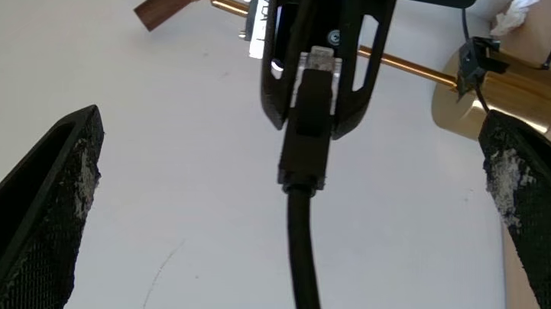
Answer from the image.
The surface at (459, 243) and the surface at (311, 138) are 54 cm apart.
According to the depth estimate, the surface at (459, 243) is 61 cm from the camera.
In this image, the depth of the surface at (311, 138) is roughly 12 cm.
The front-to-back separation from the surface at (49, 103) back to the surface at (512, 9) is 21 cm.
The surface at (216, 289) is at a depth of 49 cm.
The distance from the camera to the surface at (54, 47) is 58 cm.
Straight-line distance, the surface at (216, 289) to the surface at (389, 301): 19 cm.
